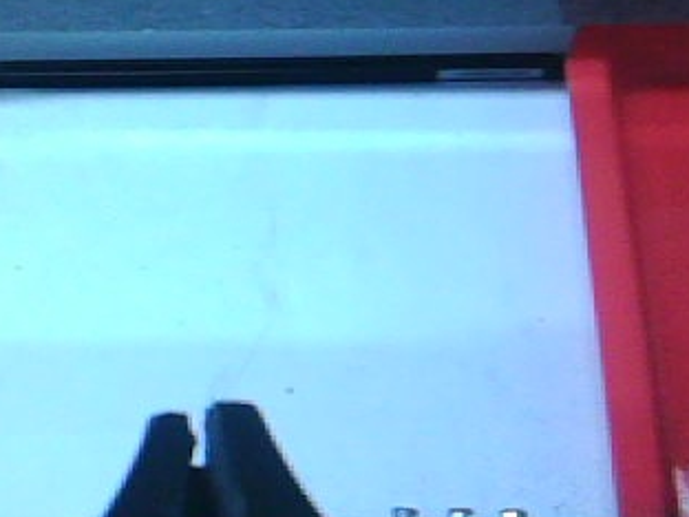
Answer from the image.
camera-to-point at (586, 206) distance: 37 cm.
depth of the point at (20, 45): 39 cm.
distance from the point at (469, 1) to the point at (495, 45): 6 cm.
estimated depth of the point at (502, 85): 42 cm.
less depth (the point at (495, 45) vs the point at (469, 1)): The point at (469, 1).
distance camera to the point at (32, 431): 37 cm.
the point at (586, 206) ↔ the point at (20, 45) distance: 21 cm.
